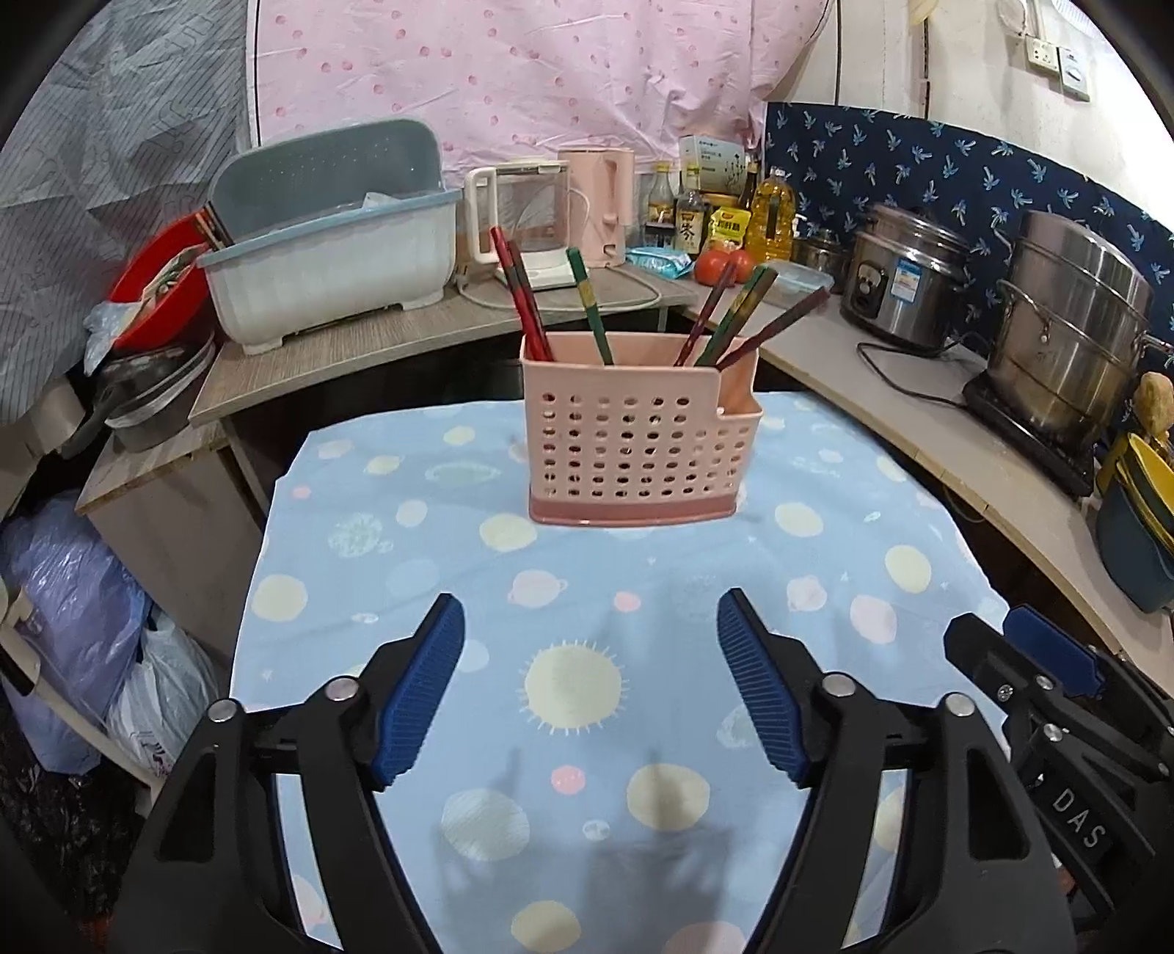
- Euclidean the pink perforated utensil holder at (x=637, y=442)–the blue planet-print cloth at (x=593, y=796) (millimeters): 244
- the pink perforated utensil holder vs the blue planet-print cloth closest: blue planet-print cloth
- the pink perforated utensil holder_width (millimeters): 180
